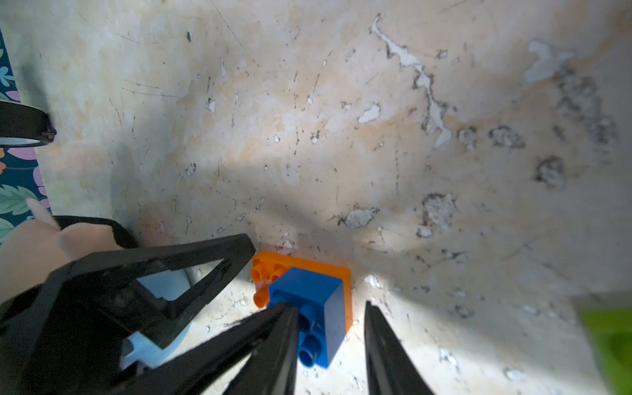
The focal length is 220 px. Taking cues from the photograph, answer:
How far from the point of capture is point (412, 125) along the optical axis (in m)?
0.09

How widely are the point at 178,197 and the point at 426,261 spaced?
168 millimetres

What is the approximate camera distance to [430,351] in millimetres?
96

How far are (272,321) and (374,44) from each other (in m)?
0.10

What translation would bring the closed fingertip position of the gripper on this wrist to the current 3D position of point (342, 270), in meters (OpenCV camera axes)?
(0.008, -0.016, 0.013)

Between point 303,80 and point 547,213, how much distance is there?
0.337 ft

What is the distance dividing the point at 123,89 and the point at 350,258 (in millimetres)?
208

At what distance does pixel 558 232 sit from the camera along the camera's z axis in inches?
2.81

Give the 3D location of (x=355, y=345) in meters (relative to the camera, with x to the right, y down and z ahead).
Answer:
(0.016, 0.072, 0.113)

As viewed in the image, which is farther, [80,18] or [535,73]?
[80,18]

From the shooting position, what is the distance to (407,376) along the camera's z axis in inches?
2.43

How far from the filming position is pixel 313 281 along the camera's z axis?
10.1cm

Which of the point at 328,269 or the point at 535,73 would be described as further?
the point at 328,269

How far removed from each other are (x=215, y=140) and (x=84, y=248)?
129 mm

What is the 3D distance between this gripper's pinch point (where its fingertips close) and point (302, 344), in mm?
14

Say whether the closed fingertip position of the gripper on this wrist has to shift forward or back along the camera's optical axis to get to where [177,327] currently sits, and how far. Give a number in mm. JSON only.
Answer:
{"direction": "forward", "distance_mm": 32}

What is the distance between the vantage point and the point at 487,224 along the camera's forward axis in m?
0.08

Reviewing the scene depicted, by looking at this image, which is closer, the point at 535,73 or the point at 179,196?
the point at 535,73

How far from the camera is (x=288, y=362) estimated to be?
0.08 metres

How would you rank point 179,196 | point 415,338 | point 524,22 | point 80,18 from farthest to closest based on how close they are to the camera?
point 80,18 → point 179,196 → point 415,338 → point 524,22

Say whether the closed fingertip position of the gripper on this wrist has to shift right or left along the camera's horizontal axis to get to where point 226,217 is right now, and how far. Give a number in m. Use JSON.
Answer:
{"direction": "left", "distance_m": 0.064}

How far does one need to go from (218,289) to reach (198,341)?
97 mm

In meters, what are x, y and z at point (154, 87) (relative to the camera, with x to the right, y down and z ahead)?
(-0.118, -0.068, 0.154)

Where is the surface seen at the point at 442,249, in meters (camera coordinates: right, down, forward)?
(0.046, 0.021, 0.088)

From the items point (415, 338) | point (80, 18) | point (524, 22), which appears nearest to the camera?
point (524, 22)

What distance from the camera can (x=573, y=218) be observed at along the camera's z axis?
0.07 m

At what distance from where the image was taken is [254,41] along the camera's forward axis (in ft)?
0.36
